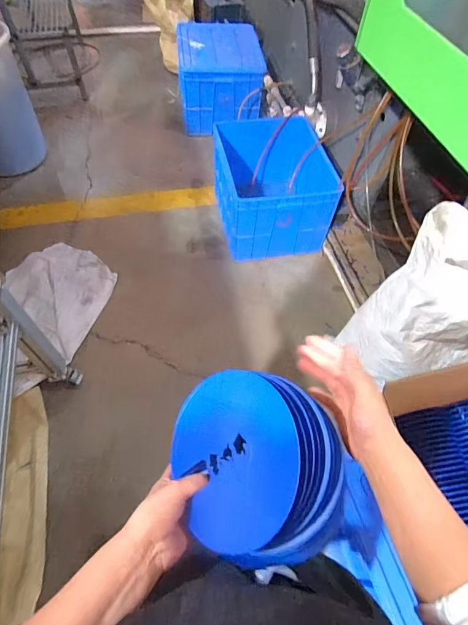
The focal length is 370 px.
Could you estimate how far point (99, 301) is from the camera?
1.641 m

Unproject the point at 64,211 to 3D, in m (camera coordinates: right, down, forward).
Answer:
(-0.895, -0.532, 1.926)

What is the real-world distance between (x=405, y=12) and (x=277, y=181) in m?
1.020

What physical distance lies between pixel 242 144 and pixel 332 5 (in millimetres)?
792

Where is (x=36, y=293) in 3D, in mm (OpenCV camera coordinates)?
(-874, -83, 1618)

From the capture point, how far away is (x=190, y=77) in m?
2.111

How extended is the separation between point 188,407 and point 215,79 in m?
2.225

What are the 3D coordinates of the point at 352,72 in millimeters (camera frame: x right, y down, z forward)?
(537, -1090, 1662)

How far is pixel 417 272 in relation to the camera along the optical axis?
928 millimetres

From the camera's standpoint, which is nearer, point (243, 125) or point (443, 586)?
point (443, 586)

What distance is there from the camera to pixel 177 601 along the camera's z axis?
285 mm

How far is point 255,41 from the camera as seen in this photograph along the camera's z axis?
7.345 ft

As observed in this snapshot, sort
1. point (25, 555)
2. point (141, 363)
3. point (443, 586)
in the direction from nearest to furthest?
point (443, 586) → point (25, 555) → point (141, 363)

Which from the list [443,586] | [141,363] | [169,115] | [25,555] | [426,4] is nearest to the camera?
[443,586]

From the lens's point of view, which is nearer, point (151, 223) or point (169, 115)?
point (151, 223)

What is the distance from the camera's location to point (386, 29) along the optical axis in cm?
116.6

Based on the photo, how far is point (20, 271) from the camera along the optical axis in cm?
168.0

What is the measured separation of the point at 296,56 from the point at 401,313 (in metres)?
2.081

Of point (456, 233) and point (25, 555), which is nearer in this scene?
point (456, 233)

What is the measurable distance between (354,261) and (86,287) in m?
1.316

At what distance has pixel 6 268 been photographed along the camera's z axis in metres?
1.680

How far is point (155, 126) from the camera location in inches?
93.03

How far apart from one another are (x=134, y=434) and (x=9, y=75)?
1.798 metres
